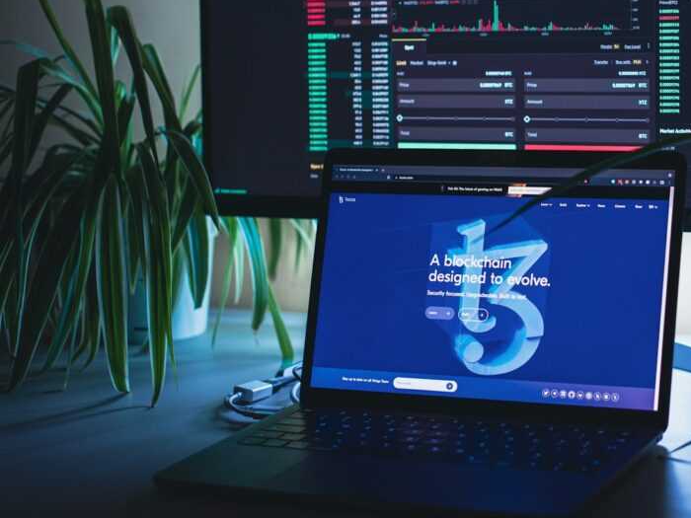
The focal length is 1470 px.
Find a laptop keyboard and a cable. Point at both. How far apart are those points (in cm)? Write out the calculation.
Laptop keyboard: at (445, 439), depth ~ 106.2 cm
Cable: at (264, 392), depth ~ 121.9 cm
Offset across the image ~ 15.7 cm
Depth offset = 121.9 - 106.2 = 15.7 cm
Total distance = sqrt(offset across the image**2 + depth offset**2) = sqrt(15.7**2 + 15.7**2) = 22.2 cm
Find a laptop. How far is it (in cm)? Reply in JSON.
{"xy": [474, 335], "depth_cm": 115.3}
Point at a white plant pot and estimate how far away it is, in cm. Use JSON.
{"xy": [180, 314], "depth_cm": 145.0}
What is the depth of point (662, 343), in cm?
111.5
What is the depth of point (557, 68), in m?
1.259
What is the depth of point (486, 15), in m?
1.272
